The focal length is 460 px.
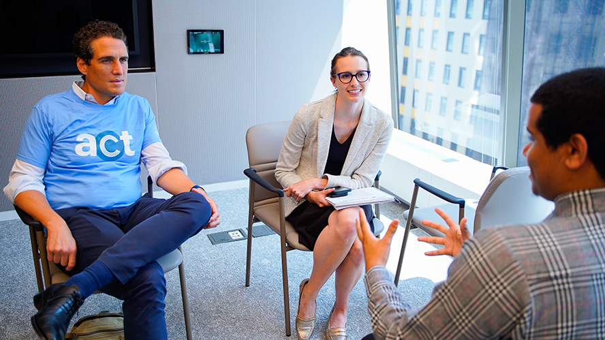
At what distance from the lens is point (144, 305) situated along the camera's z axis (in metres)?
1.70

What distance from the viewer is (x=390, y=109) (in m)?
4.86

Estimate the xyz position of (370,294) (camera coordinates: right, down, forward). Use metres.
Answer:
(0.17, 0.31, 1.14)

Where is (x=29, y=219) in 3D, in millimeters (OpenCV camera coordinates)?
(-1040, 190, 1765)

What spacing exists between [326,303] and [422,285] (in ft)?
2.03

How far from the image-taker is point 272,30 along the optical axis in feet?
12.7

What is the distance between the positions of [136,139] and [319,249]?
1006 mm

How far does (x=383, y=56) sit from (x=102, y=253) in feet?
12.3

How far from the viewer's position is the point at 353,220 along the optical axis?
6.75 feet

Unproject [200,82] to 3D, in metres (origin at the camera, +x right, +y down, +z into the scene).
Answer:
(-0.82, -0.70, 3.73)

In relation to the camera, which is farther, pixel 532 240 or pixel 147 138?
pixel 147 138

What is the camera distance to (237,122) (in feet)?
13.0

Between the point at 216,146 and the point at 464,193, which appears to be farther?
the point at 216,146

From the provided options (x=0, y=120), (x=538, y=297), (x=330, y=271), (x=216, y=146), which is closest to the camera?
(x=538, y=297)

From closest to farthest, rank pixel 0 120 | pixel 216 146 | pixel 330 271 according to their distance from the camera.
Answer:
pixel 330 271
pixel 0 120
pixel 216 146

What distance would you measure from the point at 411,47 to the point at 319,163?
252 cm

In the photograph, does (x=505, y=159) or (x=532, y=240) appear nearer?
(x=532, y=240)

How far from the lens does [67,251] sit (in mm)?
1711

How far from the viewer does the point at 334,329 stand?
2203 millimetres

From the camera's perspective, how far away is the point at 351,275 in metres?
2.18

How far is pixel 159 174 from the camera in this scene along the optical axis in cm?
222

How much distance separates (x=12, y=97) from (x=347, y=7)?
279 centimetres

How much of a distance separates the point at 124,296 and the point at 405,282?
1.64m
